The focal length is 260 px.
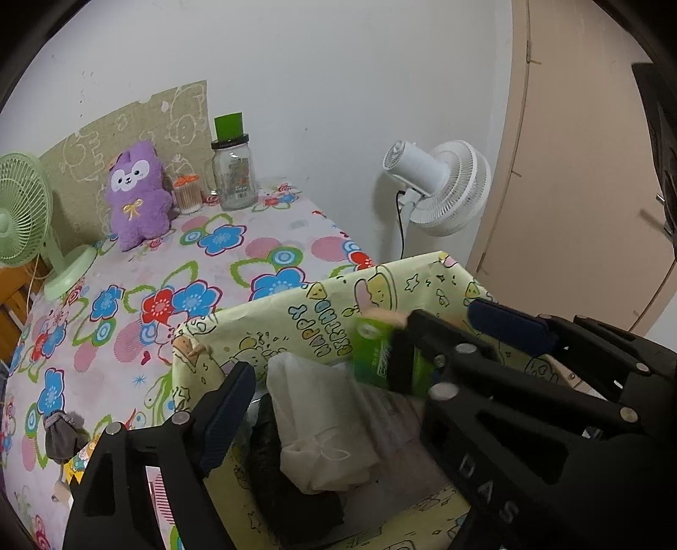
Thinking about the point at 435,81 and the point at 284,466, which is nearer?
the point at 284,466

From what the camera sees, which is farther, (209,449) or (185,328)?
(185,328)

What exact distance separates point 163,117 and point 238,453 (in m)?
0.617

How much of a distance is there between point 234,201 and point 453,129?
2.530 feet

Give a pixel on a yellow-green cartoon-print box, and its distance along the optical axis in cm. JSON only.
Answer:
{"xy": [253, 338], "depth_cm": 15.5}

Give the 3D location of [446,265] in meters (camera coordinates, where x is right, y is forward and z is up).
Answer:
(0.079, 0.184, 0.023)

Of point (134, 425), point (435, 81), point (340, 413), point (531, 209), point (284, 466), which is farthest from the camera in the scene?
point (531, 209)

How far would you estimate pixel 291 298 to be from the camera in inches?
5.99

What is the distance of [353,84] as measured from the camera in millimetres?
503

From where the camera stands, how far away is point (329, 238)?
380mm

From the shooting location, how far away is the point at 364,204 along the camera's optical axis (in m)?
0.777

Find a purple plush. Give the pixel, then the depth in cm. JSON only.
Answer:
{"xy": [138, 195], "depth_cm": 34.8}

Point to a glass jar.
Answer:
[232, 178]

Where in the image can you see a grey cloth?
(61, 435)

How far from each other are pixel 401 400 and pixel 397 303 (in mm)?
72

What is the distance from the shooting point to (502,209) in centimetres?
93.0

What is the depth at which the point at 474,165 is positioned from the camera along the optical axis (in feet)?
1.679

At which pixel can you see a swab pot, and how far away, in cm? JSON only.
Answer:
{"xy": [188, 195], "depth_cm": 43.9}

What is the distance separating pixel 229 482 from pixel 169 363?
0.581 ft

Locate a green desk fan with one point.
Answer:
(21, 220)

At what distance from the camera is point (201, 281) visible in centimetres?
31.0

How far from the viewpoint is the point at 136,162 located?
345 millimetres

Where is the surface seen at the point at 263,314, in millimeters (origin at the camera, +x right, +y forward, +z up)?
(-45, 148, -11)
